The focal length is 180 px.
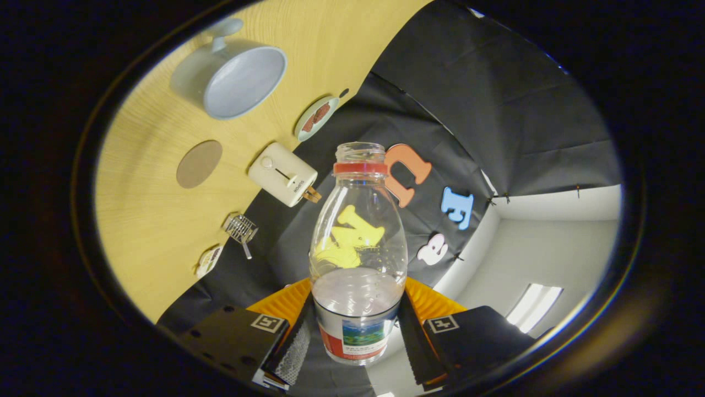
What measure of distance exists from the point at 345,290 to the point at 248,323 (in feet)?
0.18

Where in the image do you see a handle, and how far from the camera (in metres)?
(240, 228), 0.477 metres

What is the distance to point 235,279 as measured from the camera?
0.70 metres

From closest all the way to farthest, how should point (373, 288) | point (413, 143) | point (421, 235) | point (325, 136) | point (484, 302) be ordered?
point (373, 288)
point (325, 136)
point (413, 143)
point (421, 235)
point (484, 302)

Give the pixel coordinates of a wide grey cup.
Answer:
(231,74)

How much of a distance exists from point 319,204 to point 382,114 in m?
0.63

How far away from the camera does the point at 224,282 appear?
0.68 metres

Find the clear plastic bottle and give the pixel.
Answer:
(358, 258)

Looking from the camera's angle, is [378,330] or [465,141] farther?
[465,141]

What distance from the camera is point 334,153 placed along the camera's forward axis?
76.6cm

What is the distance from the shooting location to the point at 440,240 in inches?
44.97

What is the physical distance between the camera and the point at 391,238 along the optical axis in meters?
0.09

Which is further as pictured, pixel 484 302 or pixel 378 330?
pixel 484 302

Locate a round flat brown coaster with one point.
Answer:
(199, 163)

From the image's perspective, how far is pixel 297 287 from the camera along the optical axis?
108mm

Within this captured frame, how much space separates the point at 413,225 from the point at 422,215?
0.09 metres

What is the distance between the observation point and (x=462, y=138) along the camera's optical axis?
99.1cm

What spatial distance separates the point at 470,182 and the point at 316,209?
1105mm

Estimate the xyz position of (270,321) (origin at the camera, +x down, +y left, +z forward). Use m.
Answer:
(0.062, 0.041, 0.060)

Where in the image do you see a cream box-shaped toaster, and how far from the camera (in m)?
(283, 173), 0.416 m

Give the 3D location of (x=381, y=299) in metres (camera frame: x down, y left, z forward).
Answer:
(0.059, -0.014, 0.086)

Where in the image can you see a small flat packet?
[209,261]

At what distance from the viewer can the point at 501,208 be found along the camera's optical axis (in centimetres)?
162.2
